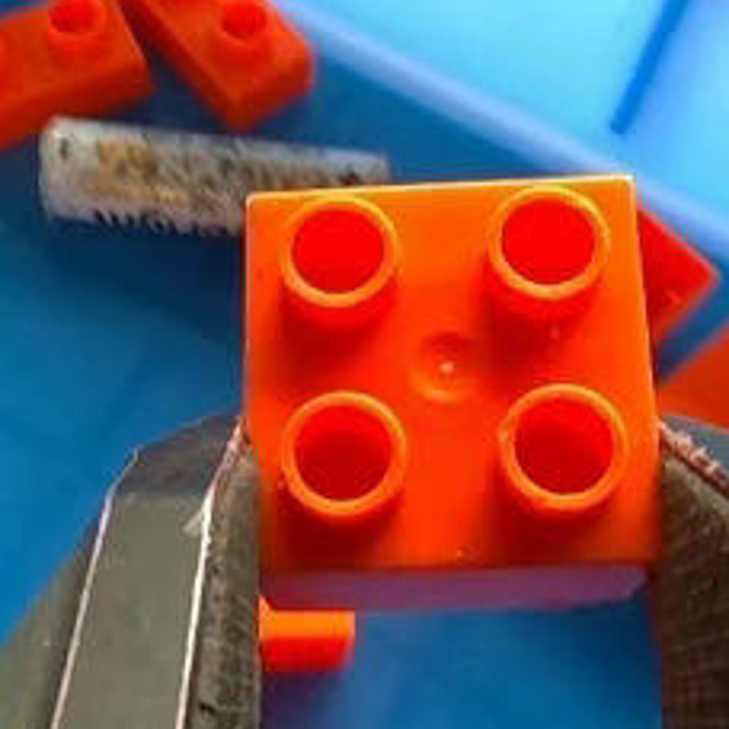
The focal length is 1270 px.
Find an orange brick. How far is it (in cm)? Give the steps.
Position in the image: (452, 375)
Edges: (439, 188), (460, 603)
Span in pixels = sqrt((460 - 439)^2 + (603 - 188)^2) = 416 px
Real span ≈ 3.3 cm
Depth = focal length * real span / span in pixels = 1270 * 3.3 / 416 = 10.1 cm
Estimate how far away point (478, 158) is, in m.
0.190
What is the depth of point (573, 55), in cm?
17.7
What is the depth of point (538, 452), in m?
0.095
